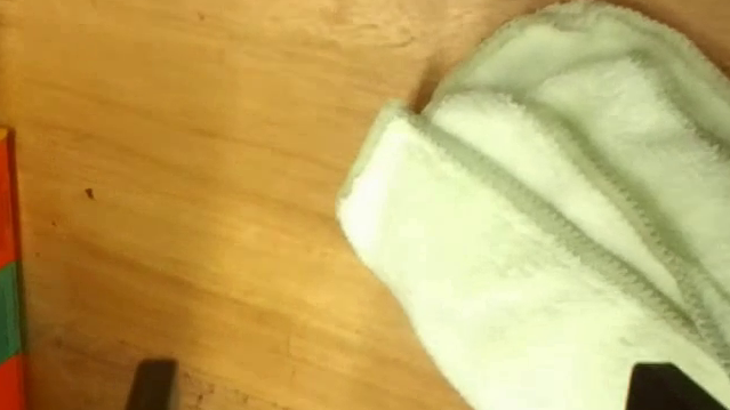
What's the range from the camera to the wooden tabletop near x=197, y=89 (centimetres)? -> 32.1cm
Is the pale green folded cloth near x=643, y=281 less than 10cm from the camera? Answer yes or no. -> No
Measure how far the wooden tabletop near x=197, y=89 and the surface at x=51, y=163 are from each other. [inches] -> 3.3in
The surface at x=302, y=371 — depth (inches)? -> 13.6in
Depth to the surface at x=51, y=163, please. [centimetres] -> 35.4cm
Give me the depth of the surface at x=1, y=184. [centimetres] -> 35.3cm
